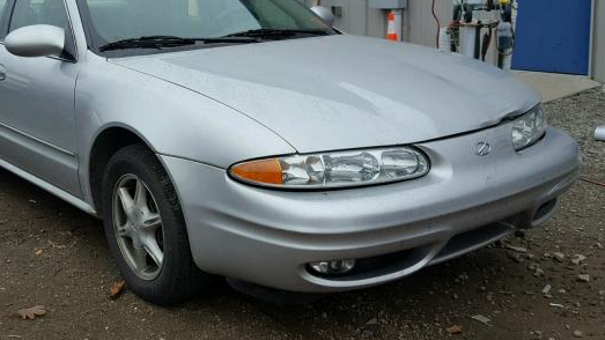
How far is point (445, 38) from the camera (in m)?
5.668
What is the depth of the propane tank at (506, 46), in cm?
533.2
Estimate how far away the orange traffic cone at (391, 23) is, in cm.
880.9
